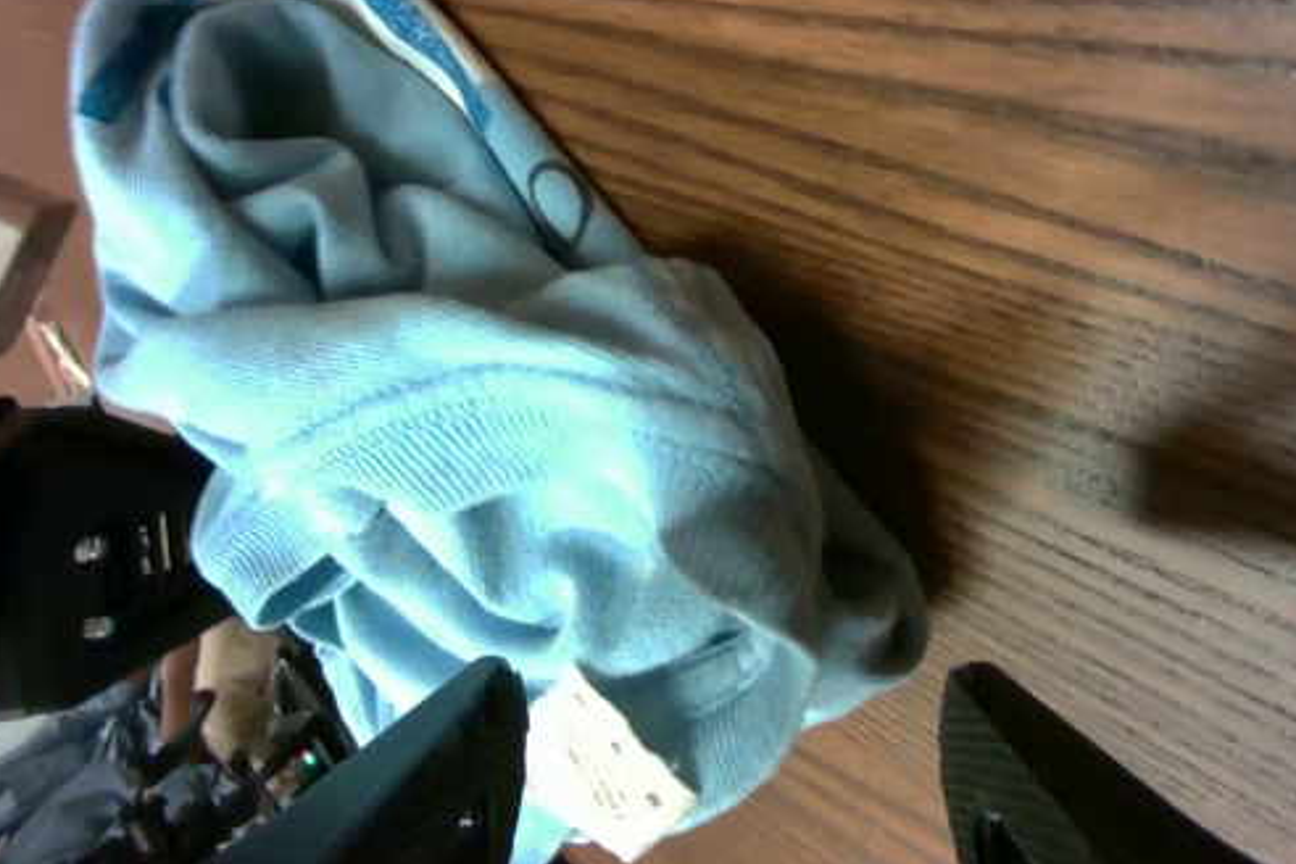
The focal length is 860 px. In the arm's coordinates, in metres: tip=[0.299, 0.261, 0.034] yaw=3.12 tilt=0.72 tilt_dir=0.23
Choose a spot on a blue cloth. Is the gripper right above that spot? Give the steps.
Blue cloth: pixel (522, 486)
Spot straight below the gripper: (806, 627)
Offset right in the picture ≈ -0.038 m
Offset up in the picture ≈ 0.009 m
Picture right, in the arm's axes = (cos(yaw), sin(yaw)) = (cos(3.12), sin(3.12)) = (-1.000, 0.022)
Picture up, in the arm's axes = (-sin(yaw), cos(yaw)) = (-0.022, -1.000)
Move = offset right × picture right + offset up × picture up = -0.038 × (-1.000, 0.022) + 0.009 × (-0.022, -1.000) = (0.038, -0.010) m
New position = tip + move = (0.299, 0.261) + (0.038, -0.010) = (0.337, 0.251) m
Distance to move = √(0.038² + (-0.010)²) = 0.039 m
Lined up (within 0.02 m)? 0.039 ≥ 0.02, so no
